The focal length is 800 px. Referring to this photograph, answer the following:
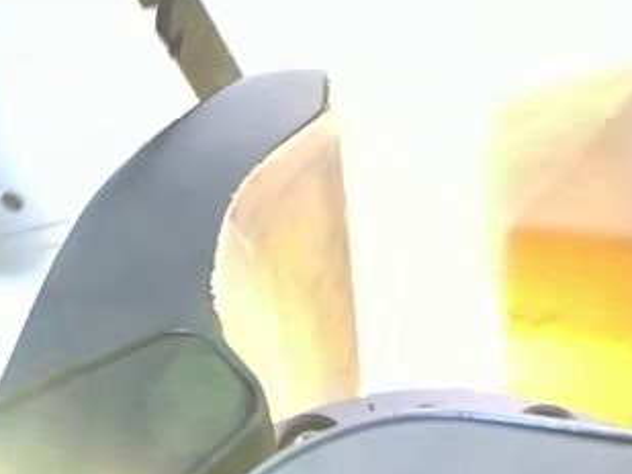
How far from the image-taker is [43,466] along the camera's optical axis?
68 millimetres

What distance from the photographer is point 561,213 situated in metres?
0.22

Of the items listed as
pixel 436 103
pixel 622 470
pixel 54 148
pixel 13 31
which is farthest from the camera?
pixel 54 148

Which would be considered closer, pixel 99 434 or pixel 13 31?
pixel 99 434

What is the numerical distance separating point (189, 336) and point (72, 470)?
15 millimetres

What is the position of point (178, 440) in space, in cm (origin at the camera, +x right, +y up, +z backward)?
(-1.1, -1.7, -6.8)

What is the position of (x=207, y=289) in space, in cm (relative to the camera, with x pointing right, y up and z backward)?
(-1.1, -0.5, -7.9)

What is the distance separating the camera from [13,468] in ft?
0.23

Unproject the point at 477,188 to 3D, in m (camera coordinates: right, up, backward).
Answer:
(0.046, 0.014, -0.225)

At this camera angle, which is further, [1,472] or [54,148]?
[54,148]

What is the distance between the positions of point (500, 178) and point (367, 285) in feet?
0.20

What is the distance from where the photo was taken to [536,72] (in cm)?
19.8

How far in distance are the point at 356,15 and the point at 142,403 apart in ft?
0.49

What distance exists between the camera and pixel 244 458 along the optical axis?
0.07m

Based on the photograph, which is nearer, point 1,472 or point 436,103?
point 1,472

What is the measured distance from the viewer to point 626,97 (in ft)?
0.64

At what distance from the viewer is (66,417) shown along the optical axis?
2.81 inches

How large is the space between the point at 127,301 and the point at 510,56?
14.5 cm

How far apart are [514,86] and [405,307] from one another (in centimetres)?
8.9

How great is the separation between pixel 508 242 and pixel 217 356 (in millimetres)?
174

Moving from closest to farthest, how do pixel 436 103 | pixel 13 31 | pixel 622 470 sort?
pixel 622 470 → pixel 436 103 → pixel 13 31

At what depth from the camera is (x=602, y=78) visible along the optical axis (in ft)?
0.64

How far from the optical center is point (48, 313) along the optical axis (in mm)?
81
